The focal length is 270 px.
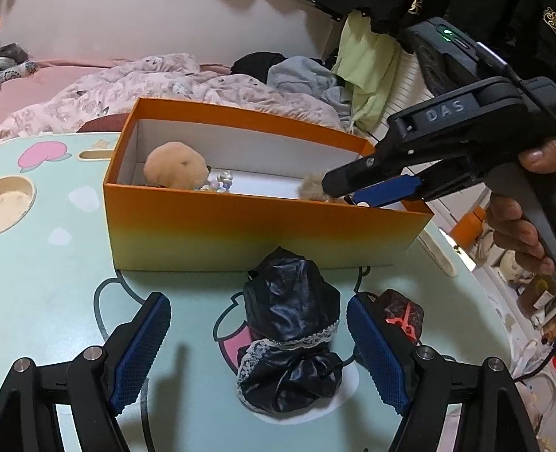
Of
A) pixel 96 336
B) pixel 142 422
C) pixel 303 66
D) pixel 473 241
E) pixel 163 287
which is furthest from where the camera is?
pixel 303 66

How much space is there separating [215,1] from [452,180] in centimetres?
140.0

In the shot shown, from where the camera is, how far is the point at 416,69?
0.784m

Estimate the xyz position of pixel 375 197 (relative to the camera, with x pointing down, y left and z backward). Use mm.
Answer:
(-19, -64, -168)

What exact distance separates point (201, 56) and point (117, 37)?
0.484 meters

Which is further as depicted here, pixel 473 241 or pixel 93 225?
pixel 473 241

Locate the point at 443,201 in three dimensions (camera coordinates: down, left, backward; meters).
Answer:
(-0.080, -0.556, -0.789)

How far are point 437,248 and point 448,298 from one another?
0.080 metres

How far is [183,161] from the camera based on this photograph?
0.591 feet

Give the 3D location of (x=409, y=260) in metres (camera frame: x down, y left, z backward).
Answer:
(0.034, -0.131, -0.247)

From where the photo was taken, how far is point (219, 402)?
0.116m

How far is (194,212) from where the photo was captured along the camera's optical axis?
0.131m

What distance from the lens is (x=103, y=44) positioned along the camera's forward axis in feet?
3.163

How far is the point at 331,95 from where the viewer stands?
1.093 m

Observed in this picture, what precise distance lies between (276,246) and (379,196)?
0.074m

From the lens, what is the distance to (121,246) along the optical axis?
13.4 centimetres

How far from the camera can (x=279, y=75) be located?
1156 millimetres

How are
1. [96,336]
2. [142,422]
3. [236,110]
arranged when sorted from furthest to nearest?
1. [236,110]
2. [96,336]
3. [142,422]

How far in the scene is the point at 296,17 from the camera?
106.7cm

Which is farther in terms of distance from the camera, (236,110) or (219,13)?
(219,13)

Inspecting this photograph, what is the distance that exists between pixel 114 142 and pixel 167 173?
0.415 feet

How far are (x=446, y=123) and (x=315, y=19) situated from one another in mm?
1413

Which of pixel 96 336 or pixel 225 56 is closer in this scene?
pixel 96 336
